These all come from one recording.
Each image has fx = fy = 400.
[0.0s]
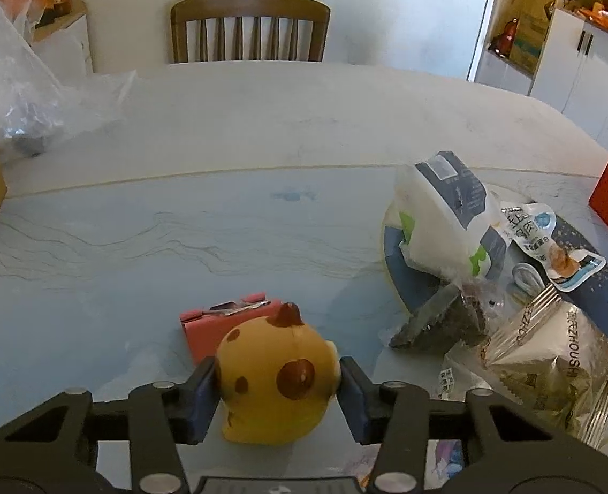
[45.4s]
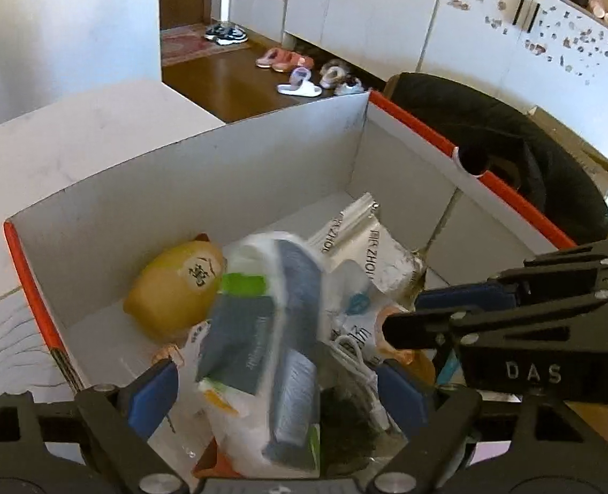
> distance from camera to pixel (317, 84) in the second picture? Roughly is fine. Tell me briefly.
Its depth is about 86 in.
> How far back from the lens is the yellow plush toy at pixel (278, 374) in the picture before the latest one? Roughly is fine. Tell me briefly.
Roughly 5 in.
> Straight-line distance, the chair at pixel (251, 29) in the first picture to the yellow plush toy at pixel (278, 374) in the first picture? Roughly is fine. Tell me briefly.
They're about 47 in apart.
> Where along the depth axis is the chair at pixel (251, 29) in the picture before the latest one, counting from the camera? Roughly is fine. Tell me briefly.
42 in from the camera.
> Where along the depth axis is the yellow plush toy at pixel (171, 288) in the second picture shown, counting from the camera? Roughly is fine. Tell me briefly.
It's 9 in away.
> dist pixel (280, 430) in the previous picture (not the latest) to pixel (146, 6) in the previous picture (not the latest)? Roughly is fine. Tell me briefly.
About 48 in.
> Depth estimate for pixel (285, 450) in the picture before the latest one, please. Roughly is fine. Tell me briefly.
About 7 in from the camera.
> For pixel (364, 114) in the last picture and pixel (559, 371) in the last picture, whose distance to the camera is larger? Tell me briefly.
That's pixel (364, 114) in the last picture.
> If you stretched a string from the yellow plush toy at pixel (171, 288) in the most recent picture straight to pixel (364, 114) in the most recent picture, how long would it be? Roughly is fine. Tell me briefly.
That's roughly 8 in.
